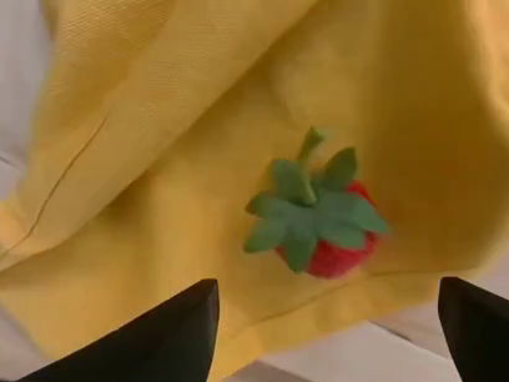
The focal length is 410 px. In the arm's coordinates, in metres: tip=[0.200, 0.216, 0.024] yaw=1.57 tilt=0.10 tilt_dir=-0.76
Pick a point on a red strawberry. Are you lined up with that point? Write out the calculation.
Red strawberry: at (318, 227)
Where the gripper would land: (333, 268)
Offset right in the image ~ -0.004 m
Offset up in the image ~ 0.014 m
Image right, in the arm's axes = (cos(yaw), sin(yaw)) = (cos(1.57), sin(1.57)) = (0.001, 1.000)
Image up, in the arm's axes = (-sin(yaw), cos(yaw)) = (-1.000, 0.001)
Move = offset right * image right + offset up * image up = -0.004 * (0.001, 1.000) + 0.014 * (-1.000, 0.001) = (-0.014, -0.004) m
Goal = tip + move = (0.200, 0.216) + (-0.014, -0.004) = (0.186, 0.212) m
Length of the move = sqrt((-0.014)**2 + (-0.004)**2) = 0.015 m
Lined up (within 0.02 m)? 0.015 < 0.02, so yes
